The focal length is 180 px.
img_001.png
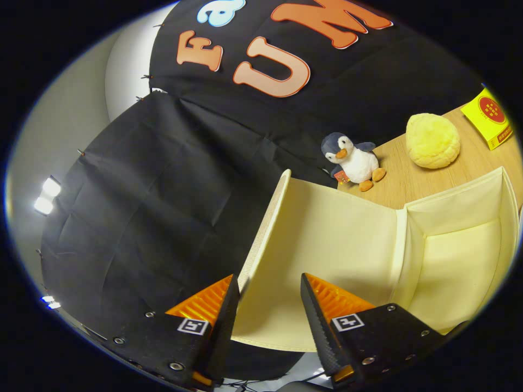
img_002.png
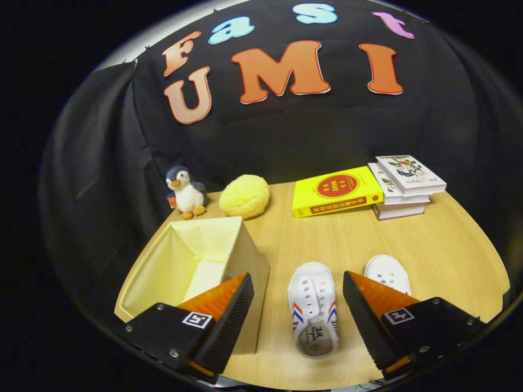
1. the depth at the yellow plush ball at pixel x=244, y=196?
522 millimetres
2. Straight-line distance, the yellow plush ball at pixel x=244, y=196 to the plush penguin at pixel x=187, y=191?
267 millimetres
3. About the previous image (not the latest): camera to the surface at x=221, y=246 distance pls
748 millimetres
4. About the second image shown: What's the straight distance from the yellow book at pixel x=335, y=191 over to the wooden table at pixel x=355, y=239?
178 millimetres
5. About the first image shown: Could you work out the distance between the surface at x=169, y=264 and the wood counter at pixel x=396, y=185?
909 millimetres
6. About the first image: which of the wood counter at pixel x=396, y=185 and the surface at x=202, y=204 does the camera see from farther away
the surface at x=202, y=204
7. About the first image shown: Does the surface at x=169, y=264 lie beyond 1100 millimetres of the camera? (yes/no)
no
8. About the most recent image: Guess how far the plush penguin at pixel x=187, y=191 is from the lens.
643 millimetres
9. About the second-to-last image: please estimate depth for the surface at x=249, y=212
826 millimetres
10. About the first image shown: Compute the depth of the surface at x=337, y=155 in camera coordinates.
491 millimetres
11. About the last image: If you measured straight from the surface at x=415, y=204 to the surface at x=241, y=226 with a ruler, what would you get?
436 millimetres
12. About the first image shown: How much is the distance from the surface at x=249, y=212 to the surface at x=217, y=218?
153 millimetres
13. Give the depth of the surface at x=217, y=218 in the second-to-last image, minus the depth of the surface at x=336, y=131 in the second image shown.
161 millimetres
